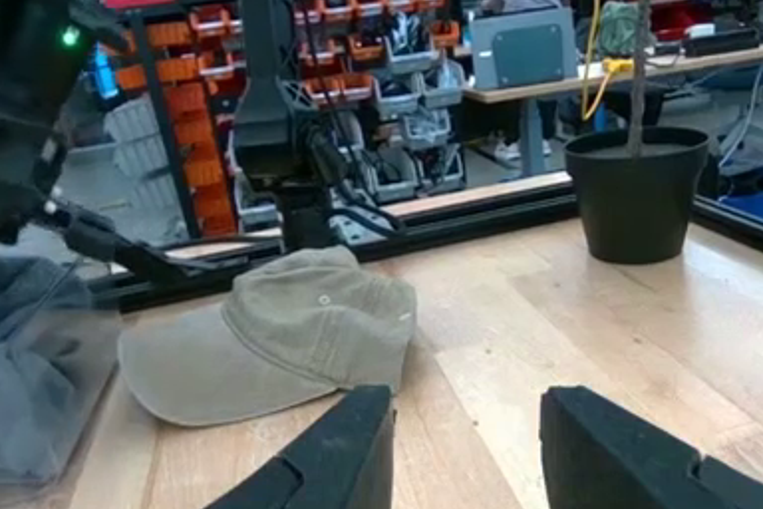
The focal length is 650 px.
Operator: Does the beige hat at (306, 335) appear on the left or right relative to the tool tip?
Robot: Going by the photo, left.
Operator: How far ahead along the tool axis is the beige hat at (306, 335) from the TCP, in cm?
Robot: Close to 29.3 centimeters.
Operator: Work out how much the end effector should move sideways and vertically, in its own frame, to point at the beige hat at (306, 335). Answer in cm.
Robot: It's 7.6 centimeters left and 12.4 centimeters down in the gripper's frame.
